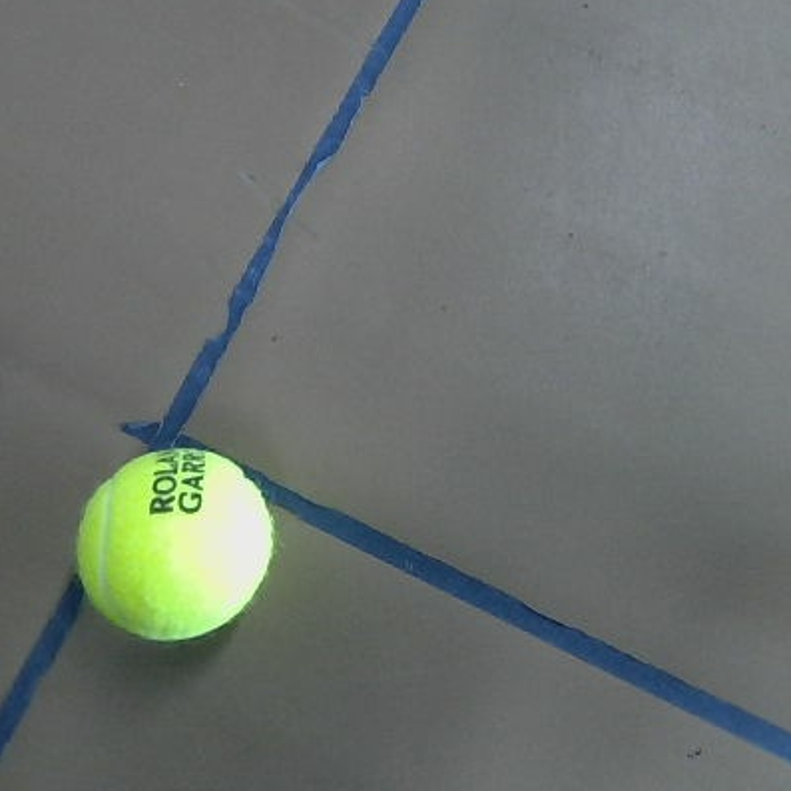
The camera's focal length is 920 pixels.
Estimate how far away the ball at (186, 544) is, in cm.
31.9
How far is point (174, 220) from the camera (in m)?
0.412
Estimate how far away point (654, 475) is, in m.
0.384
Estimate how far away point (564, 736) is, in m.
0.357
